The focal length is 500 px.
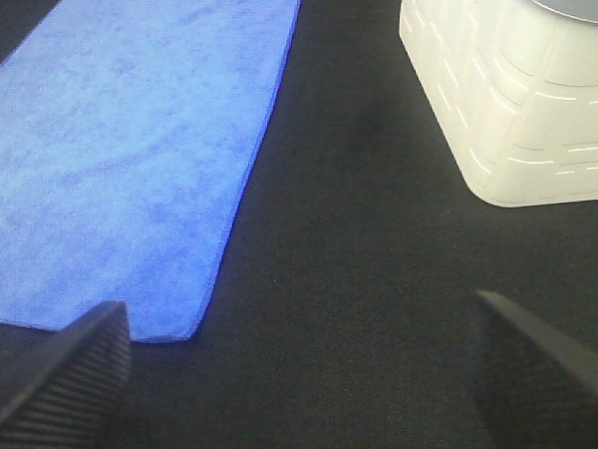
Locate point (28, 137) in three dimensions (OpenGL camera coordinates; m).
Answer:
(-0.264, 0.085, -0.484)

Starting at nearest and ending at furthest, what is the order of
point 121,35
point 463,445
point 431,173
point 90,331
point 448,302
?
point 90,331, point 463,445, point 448,302, point 431,173, point 121,35

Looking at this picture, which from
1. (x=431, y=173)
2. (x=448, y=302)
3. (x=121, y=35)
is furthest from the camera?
(x=121, y=35)

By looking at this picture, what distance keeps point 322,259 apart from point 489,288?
0.427ft

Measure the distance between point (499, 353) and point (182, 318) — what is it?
0.983 ft

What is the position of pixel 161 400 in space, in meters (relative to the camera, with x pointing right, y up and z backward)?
(-0.091, -0.117, -0.338)

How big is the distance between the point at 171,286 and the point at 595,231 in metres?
0.35

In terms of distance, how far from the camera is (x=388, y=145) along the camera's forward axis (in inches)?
19.08

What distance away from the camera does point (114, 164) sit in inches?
18.29

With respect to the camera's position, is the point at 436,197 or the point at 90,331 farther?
the point at 436,197

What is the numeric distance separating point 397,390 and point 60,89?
450 millimetres

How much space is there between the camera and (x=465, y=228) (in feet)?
1.39

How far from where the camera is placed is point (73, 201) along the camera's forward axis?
0.44 metres

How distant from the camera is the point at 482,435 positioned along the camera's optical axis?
0.33 metres

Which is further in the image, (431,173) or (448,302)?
(431,173)

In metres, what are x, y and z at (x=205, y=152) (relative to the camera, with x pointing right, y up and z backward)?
(-0.090, 0.070, -0.476)

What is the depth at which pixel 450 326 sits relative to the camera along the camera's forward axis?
37.1 cm

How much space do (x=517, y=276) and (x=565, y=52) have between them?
17.2 centimetres

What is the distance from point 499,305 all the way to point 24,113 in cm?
52.8

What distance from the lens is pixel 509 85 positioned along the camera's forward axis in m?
0.35

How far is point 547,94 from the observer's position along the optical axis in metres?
0.34

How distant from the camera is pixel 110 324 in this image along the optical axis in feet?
0.35
